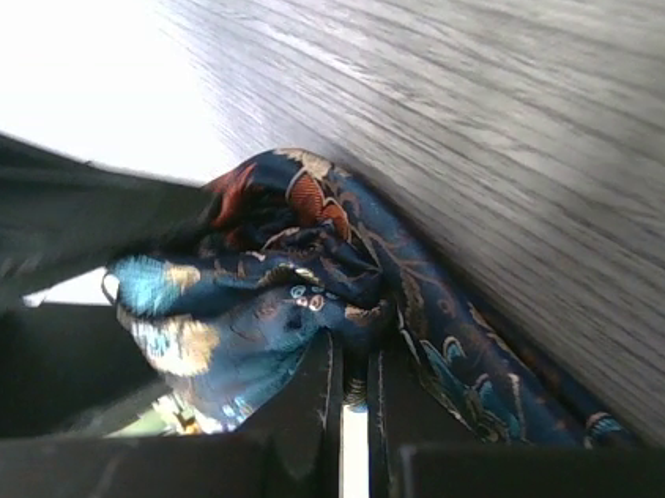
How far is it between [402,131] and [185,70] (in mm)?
126

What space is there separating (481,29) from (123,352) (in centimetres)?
13.0

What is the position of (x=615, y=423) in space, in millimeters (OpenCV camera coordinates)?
(44, 27, 92)

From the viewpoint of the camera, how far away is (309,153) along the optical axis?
0.472 ft

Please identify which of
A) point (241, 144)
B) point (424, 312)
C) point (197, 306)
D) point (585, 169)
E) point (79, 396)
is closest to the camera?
point (585, 169)

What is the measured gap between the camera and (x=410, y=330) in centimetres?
12.0

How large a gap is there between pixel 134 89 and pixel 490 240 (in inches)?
9.62

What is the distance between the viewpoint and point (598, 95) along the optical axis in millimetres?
71

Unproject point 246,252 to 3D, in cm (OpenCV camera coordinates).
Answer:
(-1.8, 0.1, 13.5)

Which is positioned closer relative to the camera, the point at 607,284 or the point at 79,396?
the point at 607,284

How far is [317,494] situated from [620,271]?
49mm

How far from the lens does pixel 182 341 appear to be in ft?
0.439

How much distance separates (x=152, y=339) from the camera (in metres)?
0.137

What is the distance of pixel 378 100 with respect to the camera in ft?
0.374

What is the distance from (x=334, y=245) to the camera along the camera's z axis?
131 mm

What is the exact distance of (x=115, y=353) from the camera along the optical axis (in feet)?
0.561

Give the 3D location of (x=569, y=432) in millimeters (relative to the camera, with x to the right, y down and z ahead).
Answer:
(36, 28, 91)

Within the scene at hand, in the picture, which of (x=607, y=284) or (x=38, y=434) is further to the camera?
(x=38, y=434)

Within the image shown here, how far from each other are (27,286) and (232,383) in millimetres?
47

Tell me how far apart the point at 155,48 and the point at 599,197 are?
0.657 ft

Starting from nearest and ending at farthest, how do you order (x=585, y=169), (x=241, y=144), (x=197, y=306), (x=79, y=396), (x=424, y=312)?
(x=585, y=169)
(x=424, y=312)
(x=197, y=306)
(x=79, y=396)
(x=241, y=144)

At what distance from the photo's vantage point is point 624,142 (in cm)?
7.0

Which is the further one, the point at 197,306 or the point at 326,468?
the point at 197,306
